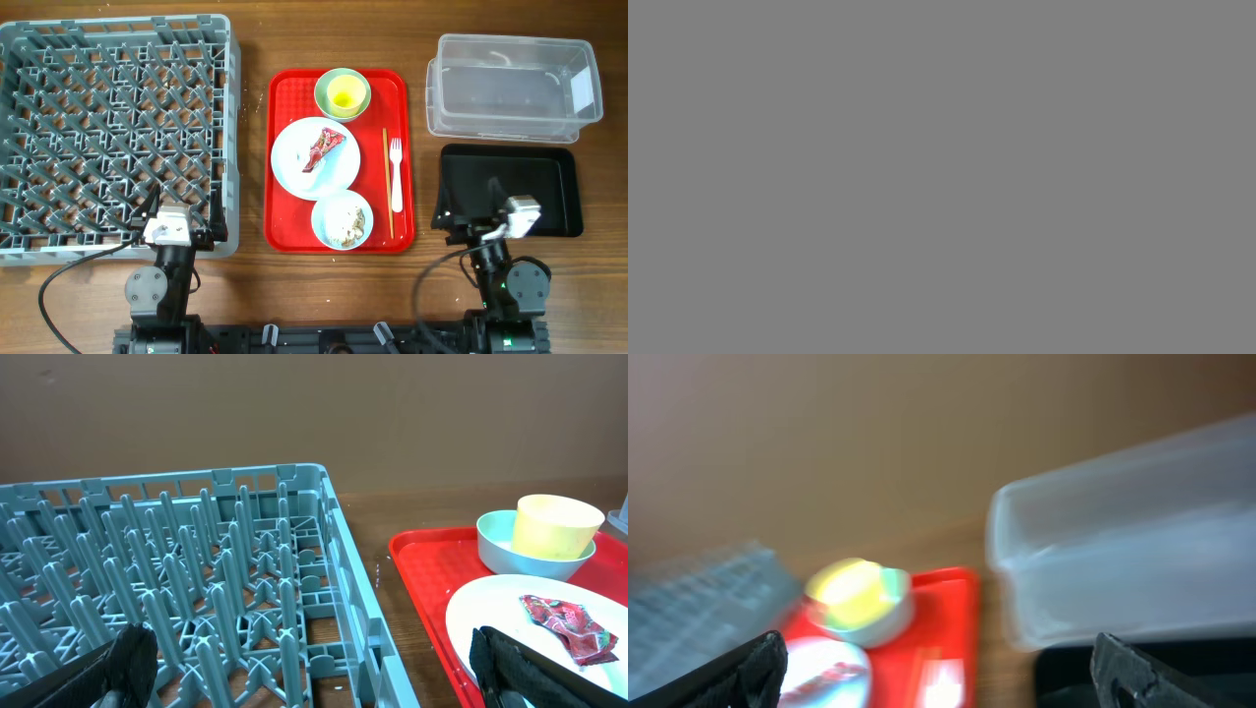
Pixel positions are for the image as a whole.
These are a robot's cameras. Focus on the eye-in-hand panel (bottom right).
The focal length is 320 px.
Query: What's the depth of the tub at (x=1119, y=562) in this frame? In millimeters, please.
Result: Somewhere near 361 millimeters.
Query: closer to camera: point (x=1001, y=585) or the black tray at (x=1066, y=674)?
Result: Should be the black tray at (x=1066, y=674).
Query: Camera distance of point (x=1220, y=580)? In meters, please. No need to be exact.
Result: I'd say 0.29 meters.
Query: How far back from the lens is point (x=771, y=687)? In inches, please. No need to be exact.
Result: 3 inches from the camera.
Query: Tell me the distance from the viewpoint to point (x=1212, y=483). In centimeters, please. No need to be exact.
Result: Estimated at 37 centimeters.
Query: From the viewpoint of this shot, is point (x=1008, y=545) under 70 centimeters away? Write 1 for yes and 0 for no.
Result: 1
